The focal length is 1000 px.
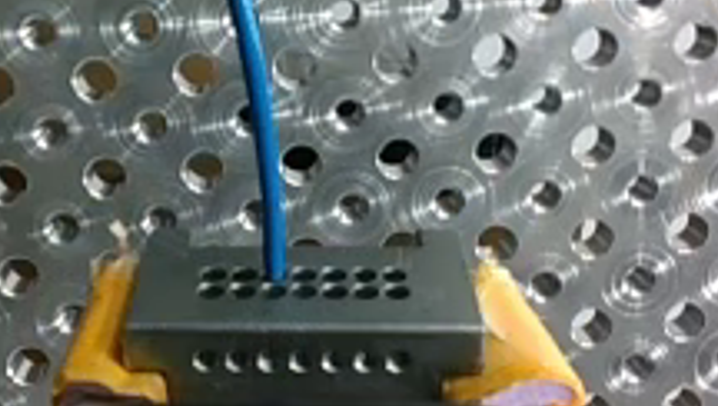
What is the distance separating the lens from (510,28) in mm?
200

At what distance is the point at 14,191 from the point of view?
0.661 ft

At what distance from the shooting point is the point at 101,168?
20.2 cm

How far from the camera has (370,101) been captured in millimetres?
202

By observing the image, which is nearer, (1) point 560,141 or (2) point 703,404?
(1) point 560,141

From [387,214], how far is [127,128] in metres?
0.06

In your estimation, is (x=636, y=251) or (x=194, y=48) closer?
(x=194, y=48)

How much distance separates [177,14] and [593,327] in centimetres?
11.2

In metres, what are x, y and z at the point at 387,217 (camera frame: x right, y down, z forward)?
(0.006, 0.003, 0.209)

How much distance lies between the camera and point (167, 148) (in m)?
0.20

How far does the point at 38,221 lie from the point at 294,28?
6.5cm

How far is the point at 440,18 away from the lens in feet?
0.65

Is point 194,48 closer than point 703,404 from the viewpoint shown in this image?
Yes

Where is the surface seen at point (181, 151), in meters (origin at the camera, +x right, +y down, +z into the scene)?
(-0.036, -0.010, 0.200)

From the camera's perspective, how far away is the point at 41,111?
195 millimetres

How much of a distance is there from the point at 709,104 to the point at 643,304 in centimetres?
4.5

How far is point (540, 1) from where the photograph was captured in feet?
0.66

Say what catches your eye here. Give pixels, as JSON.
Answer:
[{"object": "grey connector", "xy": [304, 311]}, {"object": "blue cable", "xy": [237, 8]}]
